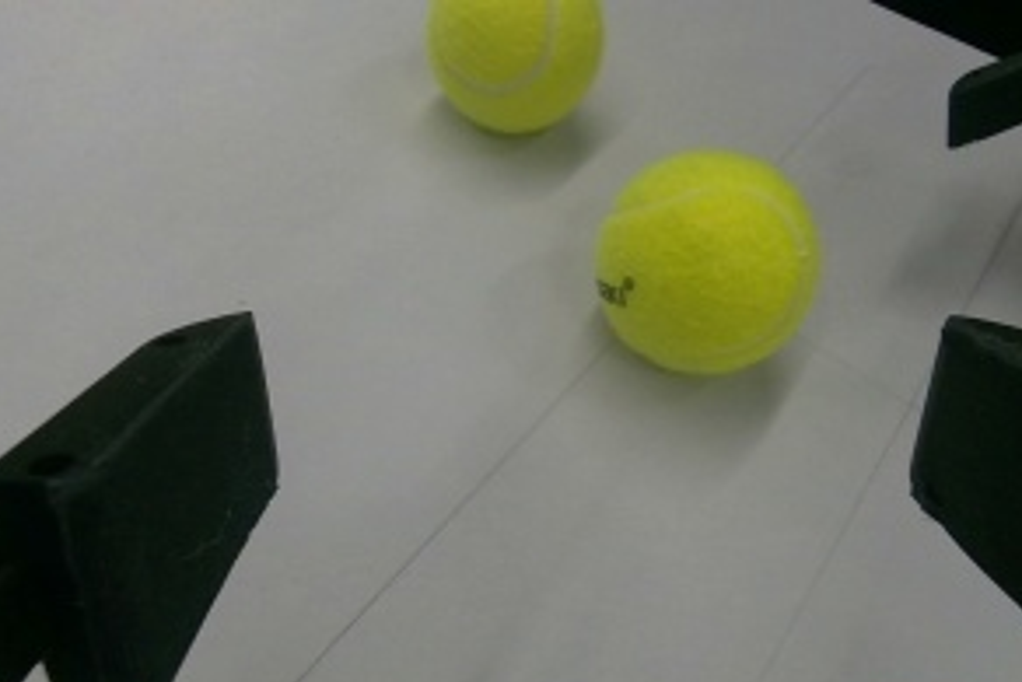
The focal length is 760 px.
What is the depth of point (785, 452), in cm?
24.0
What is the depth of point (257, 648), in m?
0.184
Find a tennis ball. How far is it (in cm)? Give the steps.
Pixel: (512, 47)
Edges: (432, 66), (596, 66)
Apparent size = 596 − 432 = 164 px
Actual size ≈ 6.0 cm
Depth = focal length × actual size / apparent size = 760 × 6.0 / 164 = 27.8 cm
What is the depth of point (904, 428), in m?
0.252
